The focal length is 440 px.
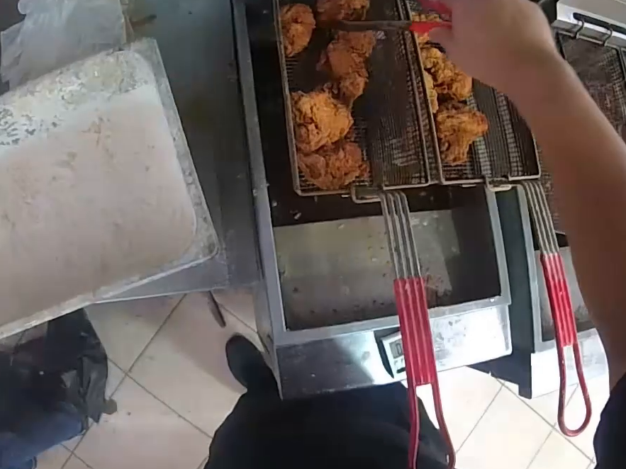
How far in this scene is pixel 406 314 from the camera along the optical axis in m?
0.395

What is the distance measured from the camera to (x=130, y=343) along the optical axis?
136.3cm

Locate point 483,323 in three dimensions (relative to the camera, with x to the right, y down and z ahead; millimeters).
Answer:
(279, 142, 667)

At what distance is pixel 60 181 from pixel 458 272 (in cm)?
69.9

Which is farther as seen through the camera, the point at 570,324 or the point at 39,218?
the point at 39,218

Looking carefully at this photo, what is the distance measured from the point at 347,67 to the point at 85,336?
4.009 ft

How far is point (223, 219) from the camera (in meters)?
0.675

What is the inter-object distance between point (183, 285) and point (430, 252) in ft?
1.388

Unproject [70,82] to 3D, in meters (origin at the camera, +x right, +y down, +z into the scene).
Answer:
(-0.346, -0.225, 0.533)

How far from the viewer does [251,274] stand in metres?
0.659

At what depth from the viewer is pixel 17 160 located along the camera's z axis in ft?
1.988

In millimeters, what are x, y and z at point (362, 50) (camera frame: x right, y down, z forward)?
(72, -266, 586)

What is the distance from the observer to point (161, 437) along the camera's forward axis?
135.4cm

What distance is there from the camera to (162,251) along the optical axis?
0.629 meters

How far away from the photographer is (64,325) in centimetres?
127.2

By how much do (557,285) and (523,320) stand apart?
0.927 ft

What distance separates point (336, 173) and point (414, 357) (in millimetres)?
287

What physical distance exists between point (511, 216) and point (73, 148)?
738 mm

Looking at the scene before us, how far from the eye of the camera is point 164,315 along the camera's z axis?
4.563 feet
